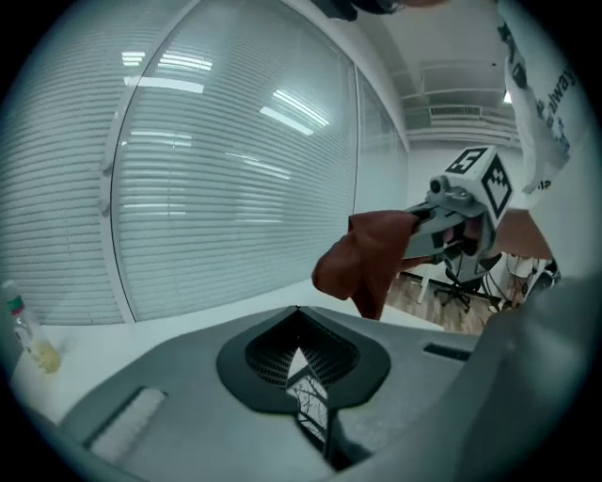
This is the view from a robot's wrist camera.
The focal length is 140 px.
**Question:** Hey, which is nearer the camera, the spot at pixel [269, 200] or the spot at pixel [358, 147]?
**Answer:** spot at pixel [269, 200]

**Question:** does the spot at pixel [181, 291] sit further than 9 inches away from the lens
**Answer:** Yes

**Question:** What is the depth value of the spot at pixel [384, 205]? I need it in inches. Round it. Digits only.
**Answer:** 51

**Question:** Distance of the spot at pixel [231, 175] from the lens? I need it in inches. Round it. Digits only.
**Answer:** 16

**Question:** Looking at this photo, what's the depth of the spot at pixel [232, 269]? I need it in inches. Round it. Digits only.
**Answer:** 18

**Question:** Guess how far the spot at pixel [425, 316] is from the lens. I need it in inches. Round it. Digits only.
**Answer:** 59

